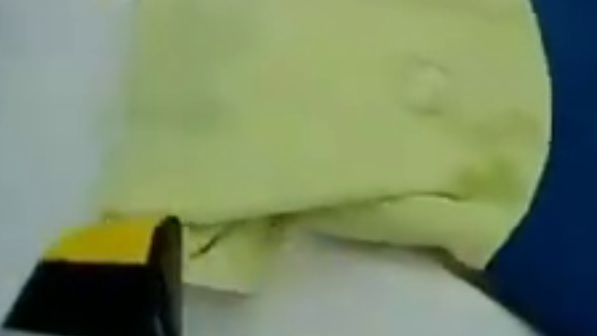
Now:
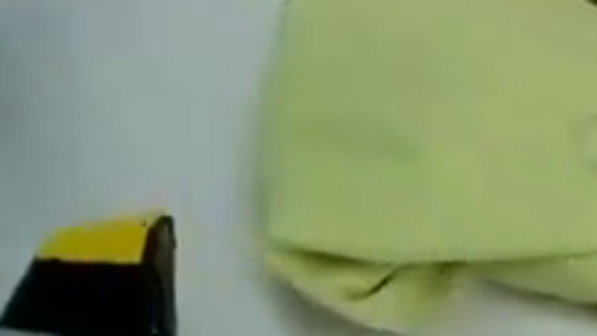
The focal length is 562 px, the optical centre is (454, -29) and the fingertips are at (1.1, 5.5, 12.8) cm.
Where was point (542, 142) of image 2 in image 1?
[364, 93]
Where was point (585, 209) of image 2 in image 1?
[406, 151]
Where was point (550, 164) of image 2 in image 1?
[372, 112]
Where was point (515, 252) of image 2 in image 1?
[335, 199]
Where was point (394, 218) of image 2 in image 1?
[226, 182]
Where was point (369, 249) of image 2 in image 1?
[202, 212]
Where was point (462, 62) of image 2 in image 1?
[288, 29]
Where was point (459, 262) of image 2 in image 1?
[286, 215]
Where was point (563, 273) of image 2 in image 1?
[385, 217]
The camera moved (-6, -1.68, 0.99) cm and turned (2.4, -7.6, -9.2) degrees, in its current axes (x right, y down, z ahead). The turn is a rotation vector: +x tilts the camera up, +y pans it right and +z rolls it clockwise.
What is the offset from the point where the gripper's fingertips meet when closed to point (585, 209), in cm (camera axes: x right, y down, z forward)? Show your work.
In image 1: (406, 151)
Lens distortion: too large to triangulate
Depth: about 22.0 cm
Right of the camera: about 5.6 cm
Down from the camera: about 10.1 cm
From the fingertips = (right, down, depth) - fingertips = (5.6, 10.1, 22.0) - (1.1, 5.5, 12.8) = (4.5, 4.6, 9.2) cm
Would closing now pinch that exact spot? no
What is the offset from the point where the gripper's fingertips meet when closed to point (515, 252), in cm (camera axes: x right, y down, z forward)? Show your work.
In image 1: (335, 199)
Lens distortion: too large to triangulate
Depth: about 19.7 cm
Right of the camera: about 2.4 cm
Down from the camera: about 10.8 cm
From the fingertips = (right, down, depth) - fingertips = (2.4, 10.8, 19.7) - (1.1, 5.5, 12.8) = (1.3, 5.3, 6.9) cm
Would closing now pinch that exact spot? no
